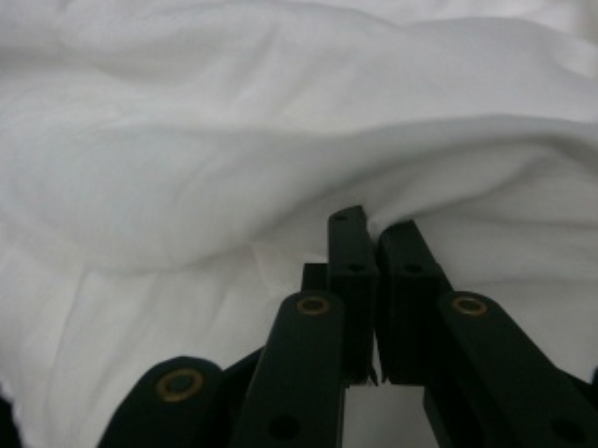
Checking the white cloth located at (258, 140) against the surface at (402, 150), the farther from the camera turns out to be the white cloth located at (258, 140).
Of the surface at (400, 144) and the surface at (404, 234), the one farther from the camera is the surface at (400, 144).
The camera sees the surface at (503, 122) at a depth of 11.3 cm.
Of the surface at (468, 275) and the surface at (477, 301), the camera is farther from the surface at (468, 275).
